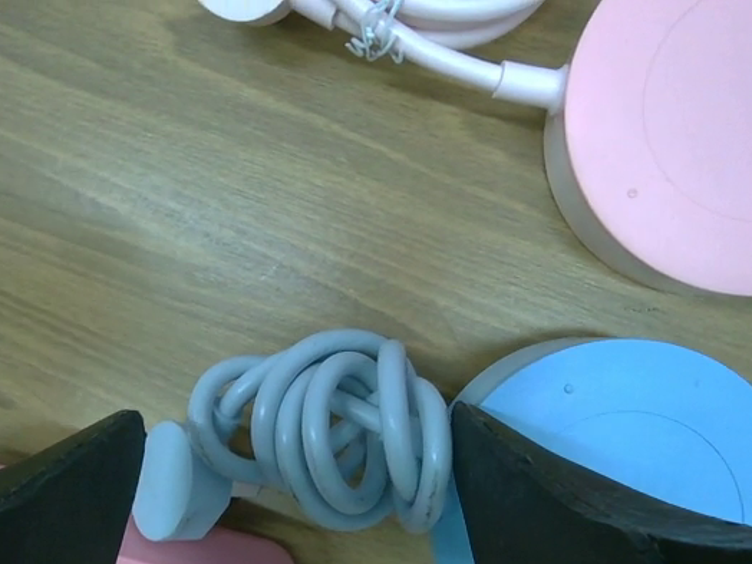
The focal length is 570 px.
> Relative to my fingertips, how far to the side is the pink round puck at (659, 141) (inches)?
For the pink round puck at (659, 141): 3.8 inches to the right.
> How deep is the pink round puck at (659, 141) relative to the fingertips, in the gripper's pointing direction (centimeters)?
Estimated 5.5 centimeters.
